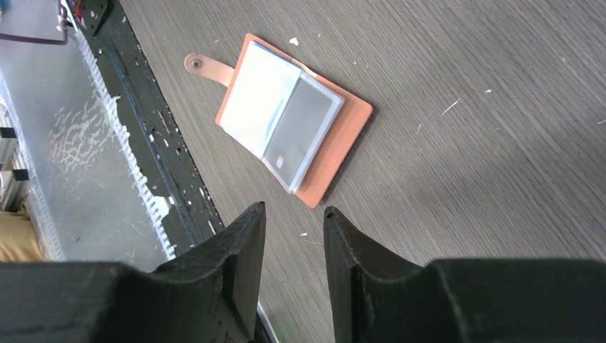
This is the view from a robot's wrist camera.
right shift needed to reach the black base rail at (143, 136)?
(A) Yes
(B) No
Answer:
B
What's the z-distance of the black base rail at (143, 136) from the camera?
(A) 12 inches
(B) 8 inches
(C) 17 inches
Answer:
C
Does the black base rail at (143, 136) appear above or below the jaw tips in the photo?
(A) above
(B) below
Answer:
A
